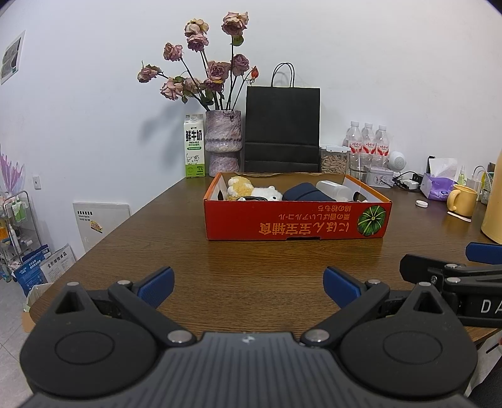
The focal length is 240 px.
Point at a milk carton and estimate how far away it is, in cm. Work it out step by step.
Position in the image: (194, 145)
Edge pixels: (184, 146), (204, 145)
Apparent size = sqrt((204 - 184)**2 + (146 - 145)**2) = 20 px
Actual size ~ 7.4 cm
Depth = focal length * actual size / apparent size = 240 * 7.4 / 20 = 88.8 cm
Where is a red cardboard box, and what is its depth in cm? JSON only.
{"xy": [296, 221], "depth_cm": 37.5}
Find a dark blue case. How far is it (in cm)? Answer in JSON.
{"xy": [302, 193], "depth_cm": 45.2}
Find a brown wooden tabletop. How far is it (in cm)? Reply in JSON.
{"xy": [131, 251], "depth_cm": 35.5}
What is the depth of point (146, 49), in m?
0.777
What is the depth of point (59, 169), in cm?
101.4
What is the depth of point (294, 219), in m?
0.374
